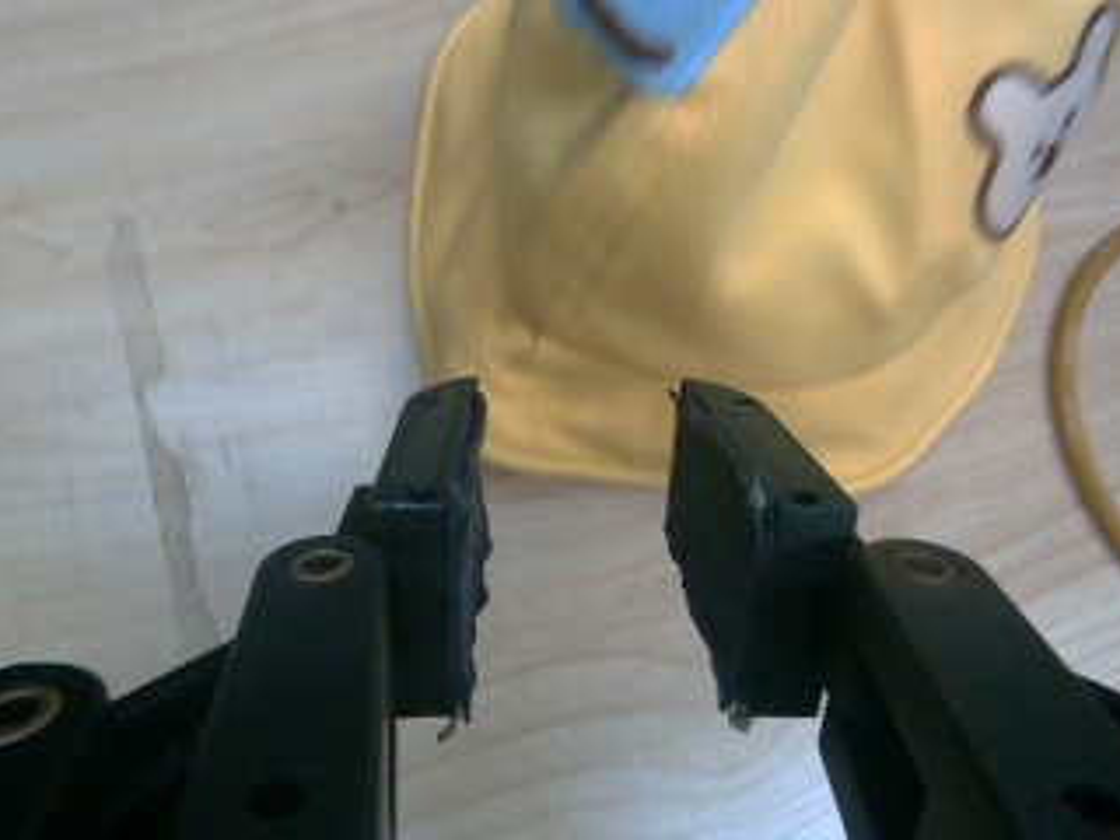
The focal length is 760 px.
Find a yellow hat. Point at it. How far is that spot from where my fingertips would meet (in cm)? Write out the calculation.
Where the fingertips would meet: pixel (576, 464), depth ≈ 11.2 cm
Yellow hat: pixel (750, 225), depth ≈ 14.1 cm
Forward = object depth - fingertip depth = 14.1 - 11.2 = 2.9 cm
Right of the fingertips ≈ 3.5 cm
Down from the fingertips ≈ -4.3 cm
Distance = √(forward² + right² + down²) = √(2.9² + 3.5² + (-4.3)²) = 6.3 cm
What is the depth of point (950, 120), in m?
0.148
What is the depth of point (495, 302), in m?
0.175
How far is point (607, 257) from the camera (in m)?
0.146
